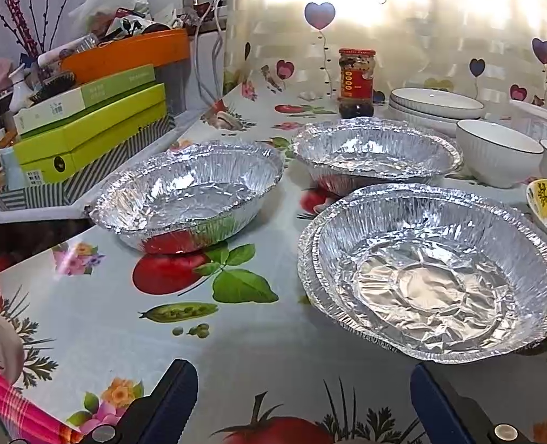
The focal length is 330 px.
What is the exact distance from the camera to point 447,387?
0.261ft

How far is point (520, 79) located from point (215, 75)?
0.731 metres

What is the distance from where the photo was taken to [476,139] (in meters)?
0.317

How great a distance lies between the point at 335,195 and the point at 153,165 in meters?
0.202

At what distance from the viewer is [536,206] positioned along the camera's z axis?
237mm

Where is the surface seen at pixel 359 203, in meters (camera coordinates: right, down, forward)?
(0.068, -0.016, 0.260)

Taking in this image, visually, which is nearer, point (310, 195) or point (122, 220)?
point (122, 220)

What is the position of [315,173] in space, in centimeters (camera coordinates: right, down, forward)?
(3.9, -4.6, 31.0)

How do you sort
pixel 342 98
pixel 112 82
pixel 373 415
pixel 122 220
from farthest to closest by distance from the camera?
1. pixel 342 98
2. pixel 112 82
3. pixel 122 220
4. pixel 373 415

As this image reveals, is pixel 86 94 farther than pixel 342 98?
No

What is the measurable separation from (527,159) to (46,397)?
1.589 feet

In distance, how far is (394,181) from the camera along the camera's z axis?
0.274 m

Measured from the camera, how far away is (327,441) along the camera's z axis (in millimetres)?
132

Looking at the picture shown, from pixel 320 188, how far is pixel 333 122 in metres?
0.112

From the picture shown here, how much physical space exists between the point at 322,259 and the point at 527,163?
281 mm

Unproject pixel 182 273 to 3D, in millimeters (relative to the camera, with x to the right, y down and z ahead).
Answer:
(-72, 39, 254)

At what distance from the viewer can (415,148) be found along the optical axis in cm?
37.6

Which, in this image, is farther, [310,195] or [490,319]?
[310,195]

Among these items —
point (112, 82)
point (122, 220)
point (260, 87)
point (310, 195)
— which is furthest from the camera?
point (260, 87)

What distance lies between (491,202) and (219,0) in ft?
2.531

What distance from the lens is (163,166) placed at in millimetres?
360

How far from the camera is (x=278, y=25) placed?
0.656 metres

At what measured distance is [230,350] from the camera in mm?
187
